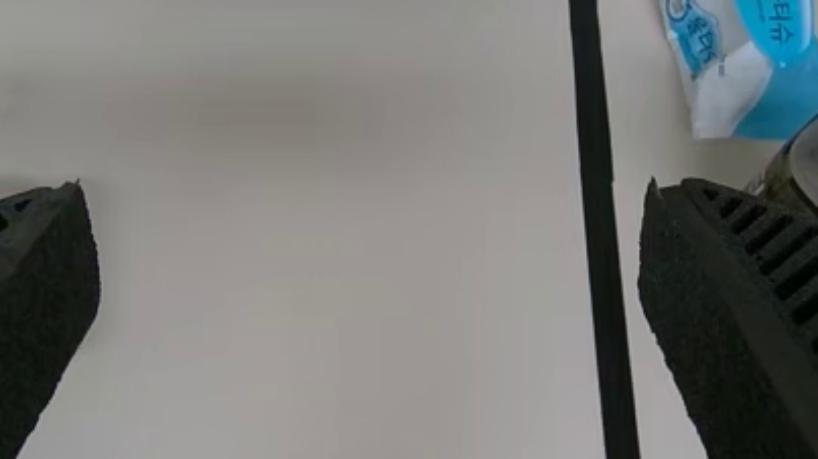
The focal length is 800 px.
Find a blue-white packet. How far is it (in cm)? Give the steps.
Pixel: (760, 74)
Opposite edges: (674, 54), (812, 18)
Size in the image = √((812 - 674)² + (54 - 18)²) = 143 px
Physical size ≈ 7.9 cm
Distance = focal length × physical size / size in the image = 800 × 7.9 / 143 = 44.2 cm
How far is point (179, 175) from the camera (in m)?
0.471
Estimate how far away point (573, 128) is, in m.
0.488
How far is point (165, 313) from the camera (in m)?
0.437
